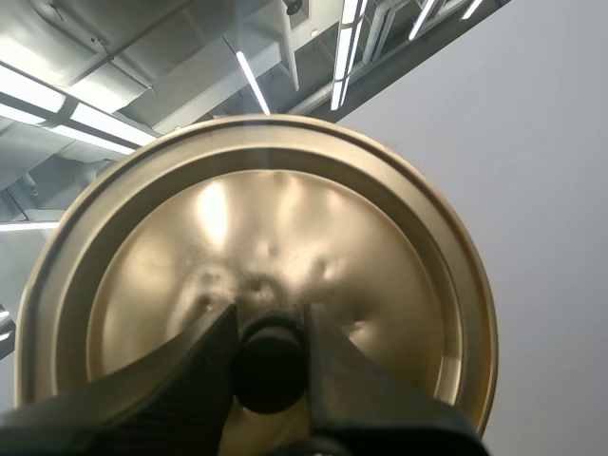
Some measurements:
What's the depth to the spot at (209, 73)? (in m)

2.65

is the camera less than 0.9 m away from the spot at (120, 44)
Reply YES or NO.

NO.

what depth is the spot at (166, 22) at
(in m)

2.03

